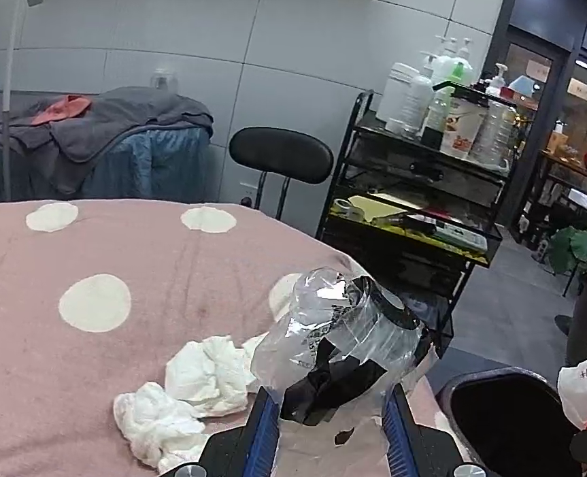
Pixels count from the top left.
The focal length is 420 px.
Give the pixel coordinates of a black stool. -> <279, 154>
Say the depth of the bin. -> Maybe 0.46 m.
